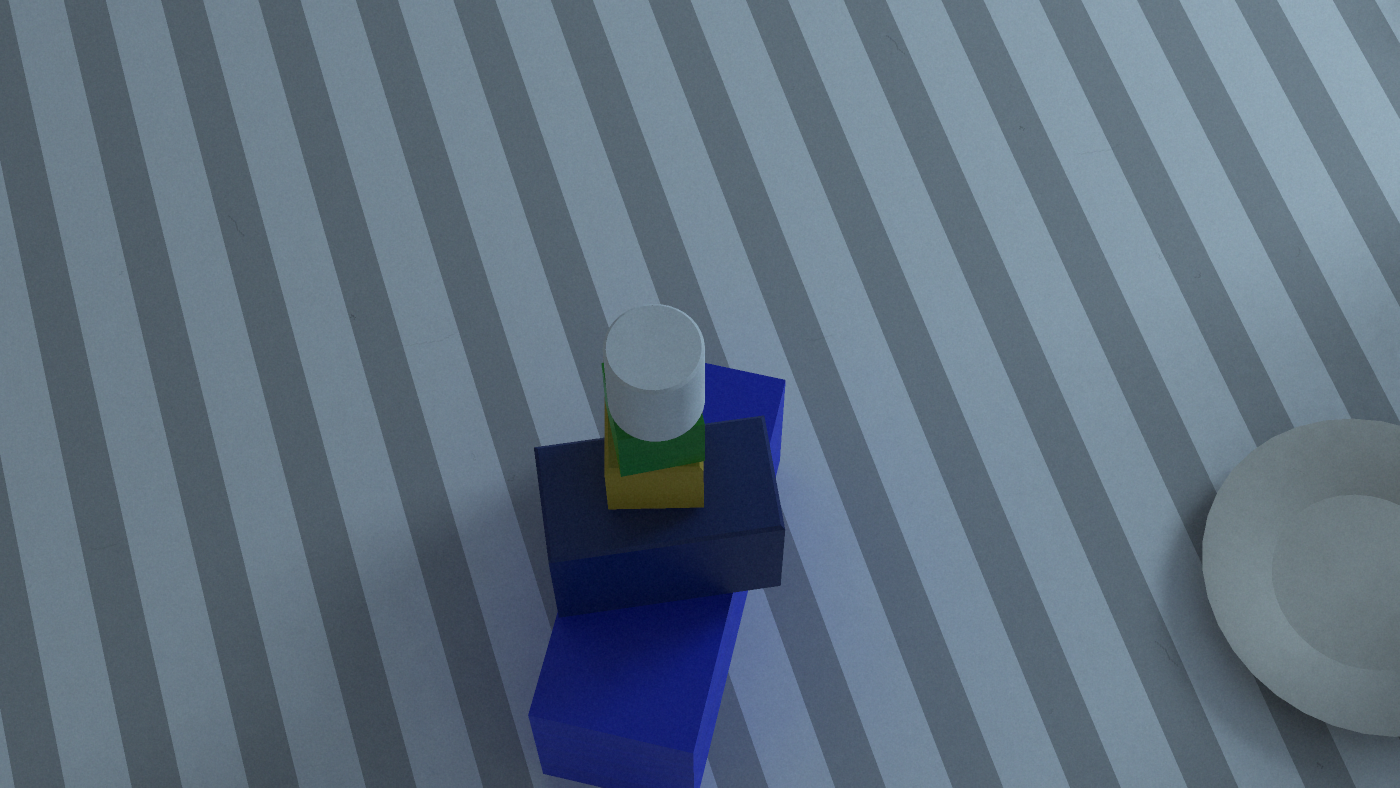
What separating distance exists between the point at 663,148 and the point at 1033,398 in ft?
0.691

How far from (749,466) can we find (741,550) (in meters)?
0.031

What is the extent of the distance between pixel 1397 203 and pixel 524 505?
0.427 metres

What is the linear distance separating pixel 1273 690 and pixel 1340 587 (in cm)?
6.2

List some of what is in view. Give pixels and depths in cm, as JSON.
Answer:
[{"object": "cylinder", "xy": [654, 372], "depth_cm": 67.0}]

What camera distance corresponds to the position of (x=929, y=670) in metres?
0.876

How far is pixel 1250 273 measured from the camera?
0.959 meters

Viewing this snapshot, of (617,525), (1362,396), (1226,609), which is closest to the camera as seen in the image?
(617,525)

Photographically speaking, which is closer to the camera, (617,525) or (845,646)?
(617,525)

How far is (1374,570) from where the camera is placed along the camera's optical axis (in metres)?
0.890

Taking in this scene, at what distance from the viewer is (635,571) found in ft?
2.531

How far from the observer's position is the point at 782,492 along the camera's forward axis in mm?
912

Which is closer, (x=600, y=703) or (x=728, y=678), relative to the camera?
(x=600, y=703)

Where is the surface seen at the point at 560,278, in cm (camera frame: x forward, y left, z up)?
(95.9, 6.4, 5.3)

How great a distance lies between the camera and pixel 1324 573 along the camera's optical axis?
0.890 meters

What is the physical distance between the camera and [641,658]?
79.6cm

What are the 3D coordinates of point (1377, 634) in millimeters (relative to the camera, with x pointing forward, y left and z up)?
(878, -282, -100)

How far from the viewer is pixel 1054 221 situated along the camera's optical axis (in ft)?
3.187
